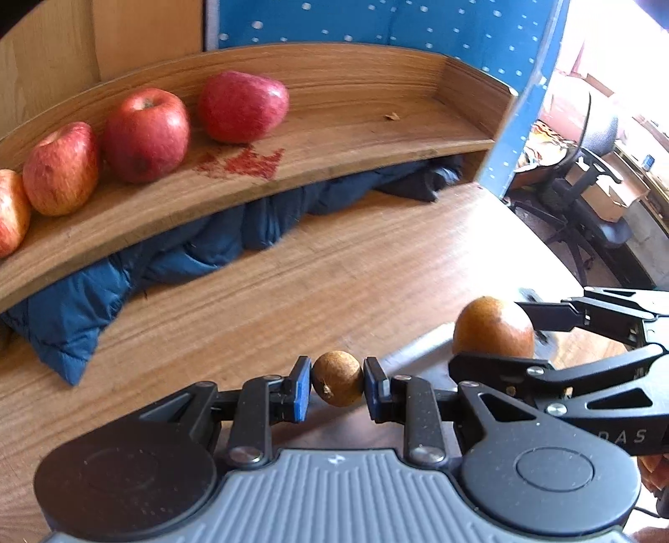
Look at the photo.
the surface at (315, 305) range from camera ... 22.3 cm
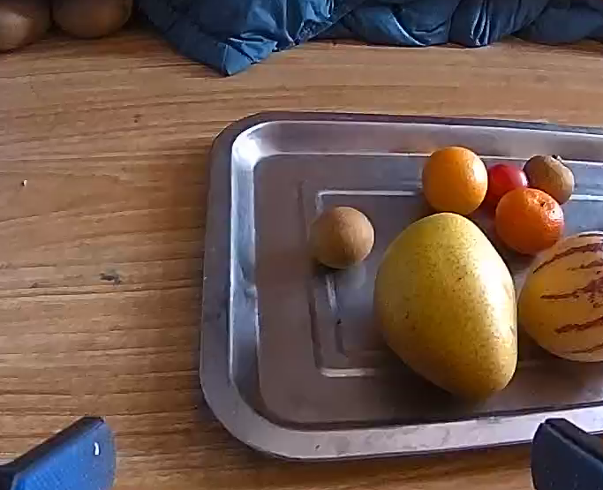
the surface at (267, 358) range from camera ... 25.6 cm
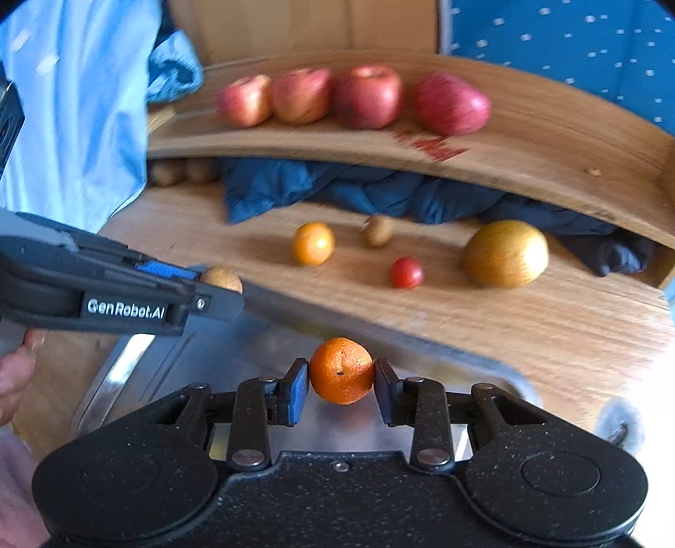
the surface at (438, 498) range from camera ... 4.5 cm
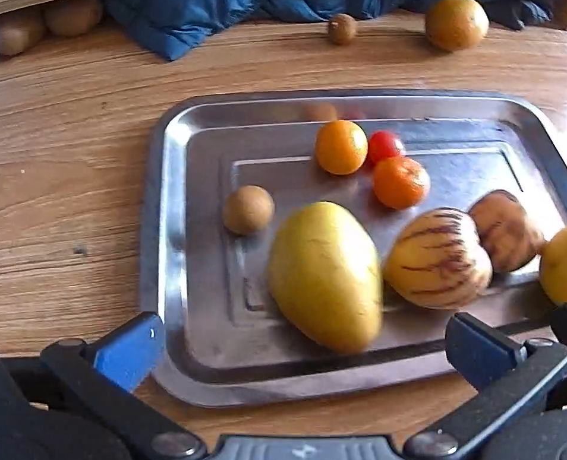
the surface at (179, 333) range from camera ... 21.8 cm
